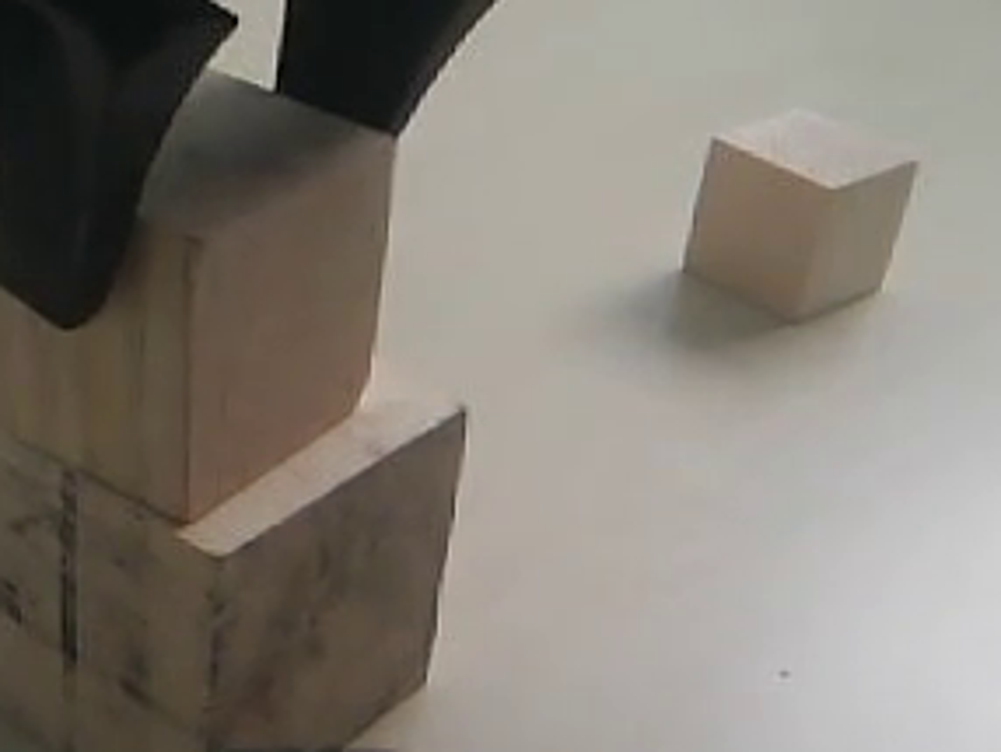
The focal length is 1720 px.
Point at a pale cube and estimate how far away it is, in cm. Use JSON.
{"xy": [803, 215], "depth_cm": 55.0}
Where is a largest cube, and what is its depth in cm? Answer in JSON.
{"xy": [215, 582], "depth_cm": 32.1}
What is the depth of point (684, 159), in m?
0.67
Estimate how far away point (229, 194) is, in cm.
29.7
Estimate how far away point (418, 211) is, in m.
0.62
